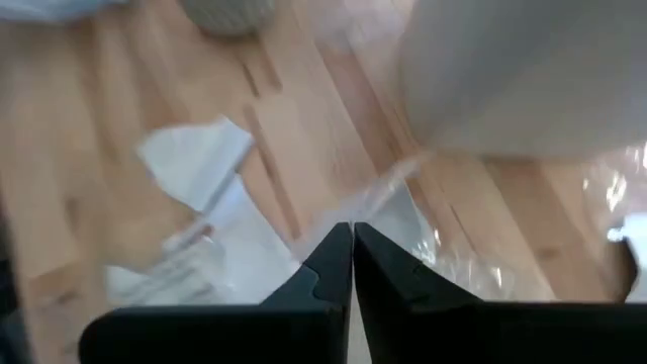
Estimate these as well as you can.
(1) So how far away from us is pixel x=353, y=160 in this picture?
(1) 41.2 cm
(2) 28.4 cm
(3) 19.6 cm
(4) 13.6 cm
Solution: (2)
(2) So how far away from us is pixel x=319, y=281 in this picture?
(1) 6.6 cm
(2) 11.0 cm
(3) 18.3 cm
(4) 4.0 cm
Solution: (1)
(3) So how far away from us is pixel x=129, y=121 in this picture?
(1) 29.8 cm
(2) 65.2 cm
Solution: (1)
